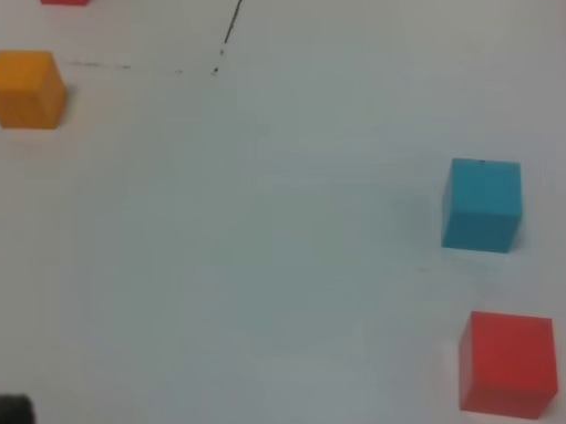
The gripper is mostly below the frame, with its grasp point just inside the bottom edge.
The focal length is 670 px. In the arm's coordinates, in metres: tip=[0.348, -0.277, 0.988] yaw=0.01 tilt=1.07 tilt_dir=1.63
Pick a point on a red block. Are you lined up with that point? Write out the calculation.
Red block: at (507, 362)
Where the gripper would land if it went straight down: below the picture
Offset right in the picture: about 0.106 m
Offset up in the picture: about 0.112 m
Picture right, in the arm's axes = (cos(yaw), sin(yaw)) = (cos(0.01), sin(0.01)) = (1.000, 0.010)
Picture up, in the arm's axes = (-sin(yaw), cos(yaw)) = (-0.010, 1.000)
Move = offset right * picture right + offset up * picture up = 0.106 * (1.000, 0.010) + 0.112 * (-0.010, 1.000) = (0.105, 0.113) m
Target = tip + move = (0.348, -0.277) + (0.105, 0.113) = (0.453, -0.164) m
Distance to move = sqrt(0.105^2 + 0.113^2) = 0.154 m
Lined up (within 0.02 m)? 0.154 >= 0.02, so no
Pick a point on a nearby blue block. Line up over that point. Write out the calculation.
Nearby blue block: at (483, 204)
Where the gripper would land if it went straight down: below the picture
Offset right in the picture: about 0.114 m
Offset up in the picture: about 0.213 m
Picture right, in the arm's axes = (cos(yaw), sin(yaw)) = (cos(0.01), sin(0.01)) = (1.000, 0.010)
Picture up, in the arm's axes = (-sin(yaw), cos(yaw)) = (-0.010, 1.000)
Move = offset right * picture right + offset up * picture up = 0.114 * (1.000, 0.010) + 0.213 * (-0.010, 1.000) = (0.112, 0.214) m
Target = tip + move = (0.348, -0.277) + (0.112, 0.214) = (0.460, -0.063) m
Distance to move = sqrt(0.112^2 + 0.214^2) = 0.242 m
Already lined up (within 0.02 m)? 0.242 >= 0.02, so no
